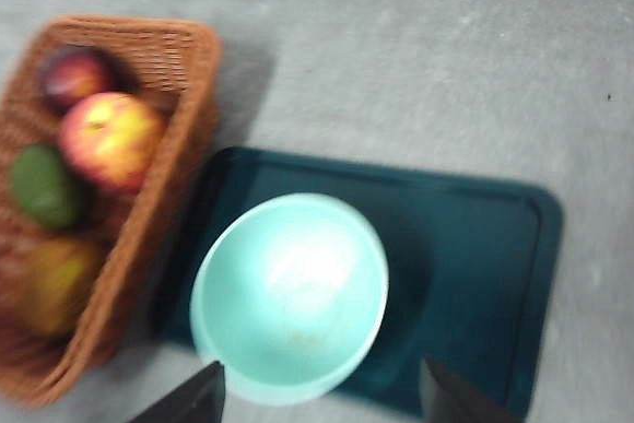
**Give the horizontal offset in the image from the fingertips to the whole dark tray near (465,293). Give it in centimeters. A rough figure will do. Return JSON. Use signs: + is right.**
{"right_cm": 9}

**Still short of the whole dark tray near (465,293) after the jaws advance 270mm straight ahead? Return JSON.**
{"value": false}

